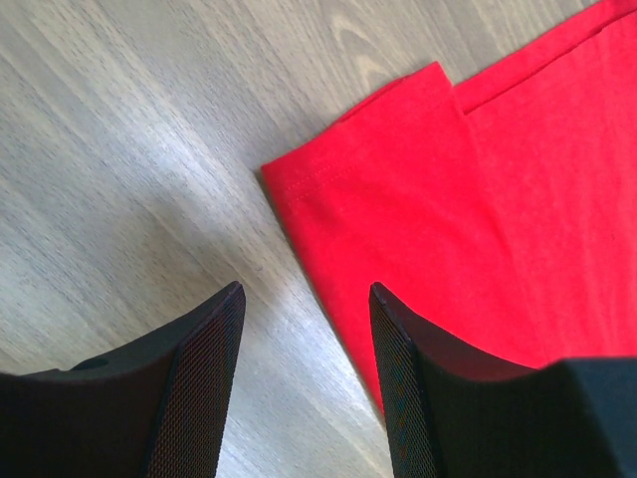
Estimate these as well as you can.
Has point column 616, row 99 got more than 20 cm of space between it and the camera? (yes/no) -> Yes.
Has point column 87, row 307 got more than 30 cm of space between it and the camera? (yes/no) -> No.
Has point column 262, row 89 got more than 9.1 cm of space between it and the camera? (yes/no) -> Yes.
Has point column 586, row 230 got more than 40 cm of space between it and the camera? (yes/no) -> No.
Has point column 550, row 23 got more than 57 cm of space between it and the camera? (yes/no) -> No.
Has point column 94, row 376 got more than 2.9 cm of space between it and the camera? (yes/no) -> Yes.
